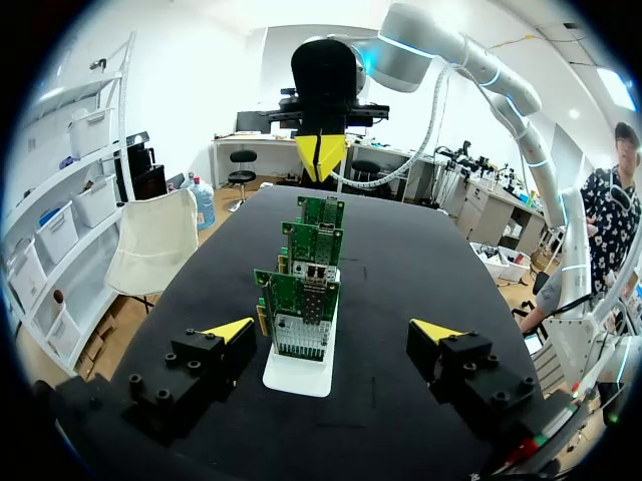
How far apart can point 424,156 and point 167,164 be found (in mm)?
3037

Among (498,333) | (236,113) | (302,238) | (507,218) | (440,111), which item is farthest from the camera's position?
(236,113)

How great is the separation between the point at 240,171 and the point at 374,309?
225.4cm

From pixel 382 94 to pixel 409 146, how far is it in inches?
32.70

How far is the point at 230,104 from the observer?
90.23 inches

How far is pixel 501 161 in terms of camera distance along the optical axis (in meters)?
2.315

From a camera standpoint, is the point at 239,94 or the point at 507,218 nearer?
the point at 507,218

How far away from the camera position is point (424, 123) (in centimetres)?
237.2

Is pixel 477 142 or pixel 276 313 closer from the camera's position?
pixel 276 313

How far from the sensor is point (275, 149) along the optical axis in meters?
2.795

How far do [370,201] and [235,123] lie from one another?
3.016 meters

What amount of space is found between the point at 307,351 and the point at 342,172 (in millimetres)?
2354

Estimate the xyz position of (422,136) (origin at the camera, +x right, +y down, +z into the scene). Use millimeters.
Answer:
(1285, -1519, 2471)

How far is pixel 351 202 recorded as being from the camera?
2.171ft

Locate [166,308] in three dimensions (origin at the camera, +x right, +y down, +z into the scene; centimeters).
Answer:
(-26.5, 10.1, 25.2)

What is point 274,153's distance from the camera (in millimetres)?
2835

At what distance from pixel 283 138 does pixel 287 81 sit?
3.341ft

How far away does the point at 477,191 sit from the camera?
5.300 ft

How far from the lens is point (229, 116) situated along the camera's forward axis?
239.2 cm

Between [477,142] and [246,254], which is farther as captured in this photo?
[477,142]

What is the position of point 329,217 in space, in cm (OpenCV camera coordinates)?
(-0.2, -3.7, 28.4)

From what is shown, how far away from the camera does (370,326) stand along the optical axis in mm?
293

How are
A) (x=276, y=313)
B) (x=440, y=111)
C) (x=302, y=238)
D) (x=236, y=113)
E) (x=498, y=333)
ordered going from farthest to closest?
(x=236, y=113) → (x=440, y=111) → (x=498, y=333) → (x=302, y=238) → (x=276, y=313)
